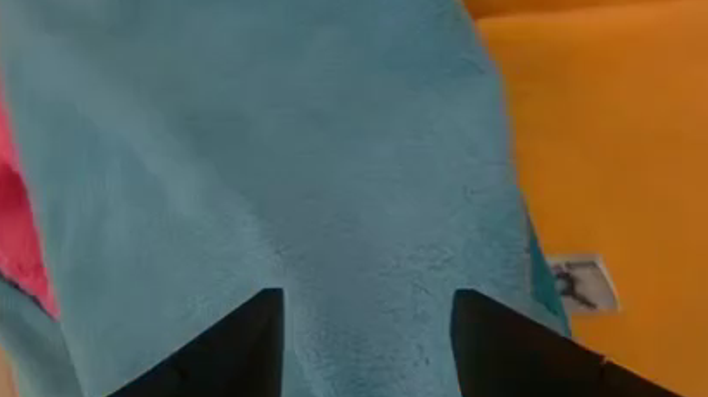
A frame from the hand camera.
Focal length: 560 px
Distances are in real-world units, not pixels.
Please compute the straight-line distance between point <696, 371> and point <254, 365>. Round it. Tell me briefly.
16 cm

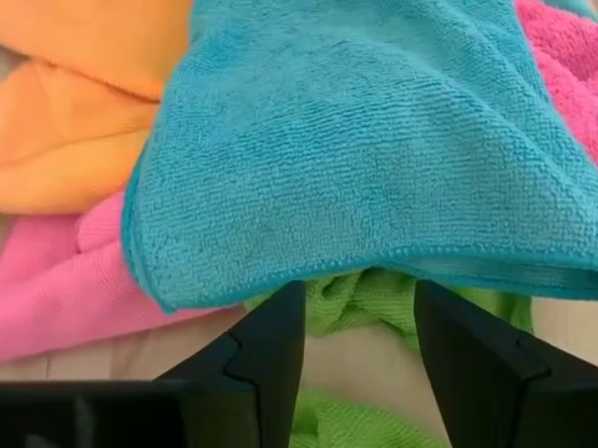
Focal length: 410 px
Please compute the straight-line distance between point <498, 203> and point <462, 412>. Round it. Tell me briefly.
8 cm

